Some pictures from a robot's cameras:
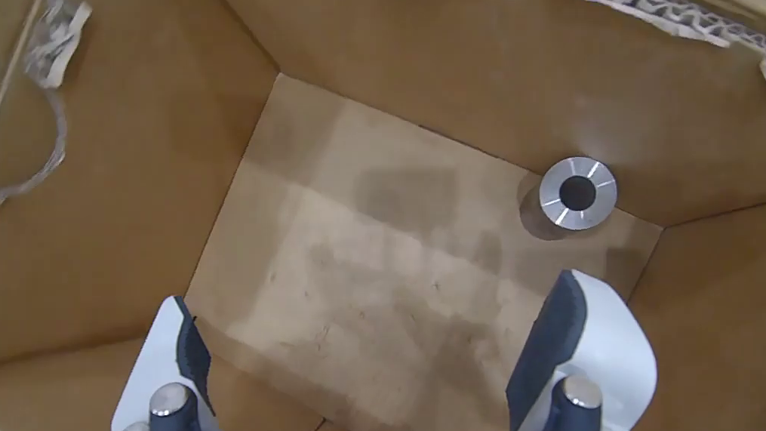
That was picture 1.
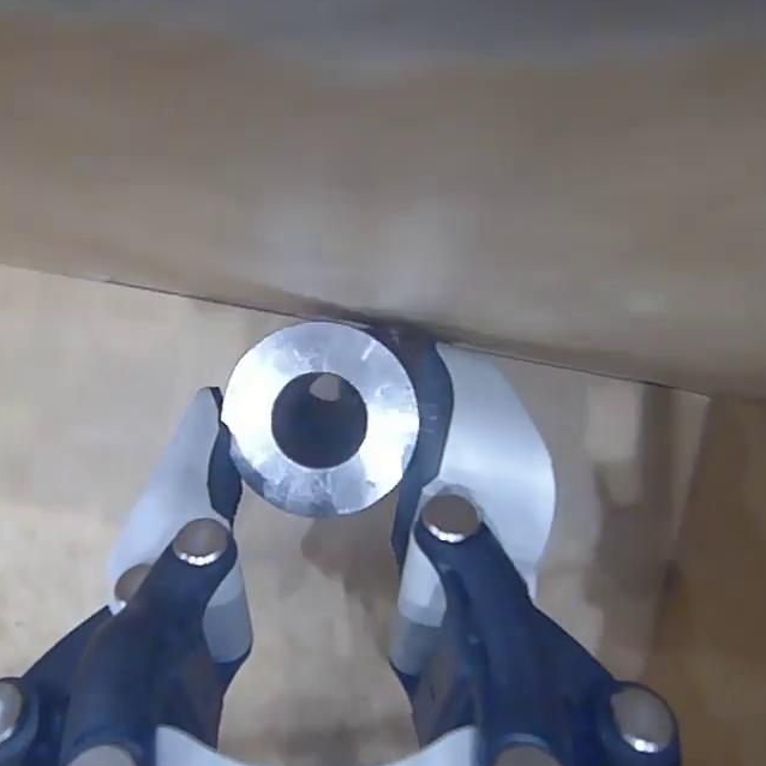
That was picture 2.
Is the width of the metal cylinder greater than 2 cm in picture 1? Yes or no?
yes
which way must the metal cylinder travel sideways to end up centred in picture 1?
left
